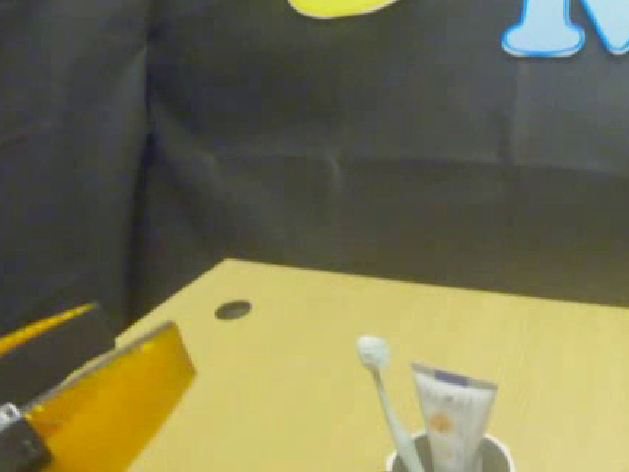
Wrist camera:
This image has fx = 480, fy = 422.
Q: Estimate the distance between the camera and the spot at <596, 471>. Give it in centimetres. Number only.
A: 24.0
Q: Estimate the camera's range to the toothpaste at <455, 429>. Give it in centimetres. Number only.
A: 19.7
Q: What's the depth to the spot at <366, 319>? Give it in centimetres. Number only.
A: 53.0
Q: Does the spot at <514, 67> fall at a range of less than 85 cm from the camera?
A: Yes
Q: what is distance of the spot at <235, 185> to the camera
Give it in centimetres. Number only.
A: 86.9
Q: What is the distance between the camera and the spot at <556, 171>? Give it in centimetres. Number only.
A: 53.0
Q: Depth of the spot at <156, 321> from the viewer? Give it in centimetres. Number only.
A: 61.9
